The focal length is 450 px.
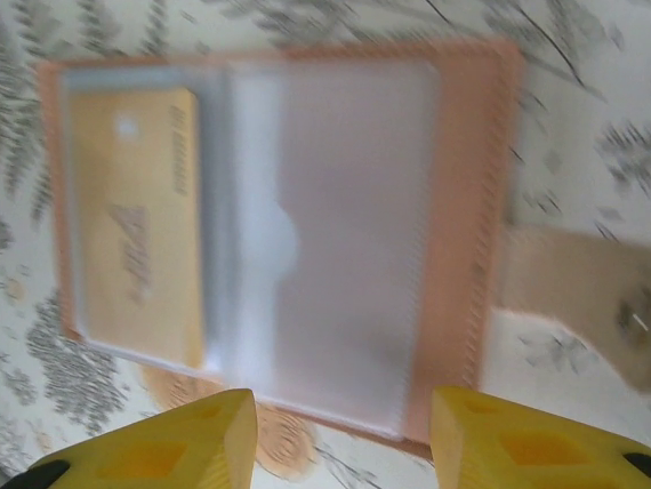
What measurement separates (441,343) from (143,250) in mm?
97

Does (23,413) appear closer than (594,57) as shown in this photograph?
No

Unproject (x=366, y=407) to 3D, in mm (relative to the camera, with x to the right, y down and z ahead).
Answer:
(12, 47, 130)

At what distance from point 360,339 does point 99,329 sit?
0.335 feet

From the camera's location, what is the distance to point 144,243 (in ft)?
0.475

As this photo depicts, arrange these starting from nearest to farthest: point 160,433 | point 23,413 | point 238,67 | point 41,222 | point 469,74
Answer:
1. point 160,433
2. point 469,74
3. point 238,67
4. point 41,222
5. point 23,413

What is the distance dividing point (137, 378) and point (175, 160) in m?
0.091

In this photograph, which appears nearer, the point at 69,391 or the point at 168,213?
the point at 168,213

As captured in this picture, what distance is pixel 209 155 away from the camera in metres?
0.130

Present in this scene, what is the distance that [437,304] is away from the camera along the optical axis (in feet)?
0.378

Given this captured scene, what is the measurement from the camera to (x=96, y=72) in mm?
144

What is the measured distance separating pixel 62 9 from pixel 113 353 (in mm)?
126

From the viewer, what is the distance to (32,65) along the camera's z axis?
0.170 meters

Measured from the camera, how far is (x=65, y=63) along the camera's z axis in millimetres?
162

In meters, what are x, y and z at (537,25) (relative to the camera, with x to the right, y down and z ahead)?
(0.047, -0.048, 0.095)

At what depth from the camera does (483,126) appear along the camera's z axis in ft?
0.339

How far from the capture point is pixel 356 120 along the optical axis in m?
0.117

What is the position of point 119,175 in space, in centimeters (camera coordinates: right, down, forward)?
(-6.6, -2.2, 14.4)

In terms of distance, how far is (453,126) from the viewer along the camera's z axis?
4.19 inches

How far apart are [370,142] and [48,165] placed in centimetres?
13.3

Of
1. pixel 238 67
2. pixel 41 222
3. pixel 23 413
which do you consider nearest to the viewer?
pixel 238 67

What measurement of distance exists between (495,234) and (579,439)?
5.1 cm
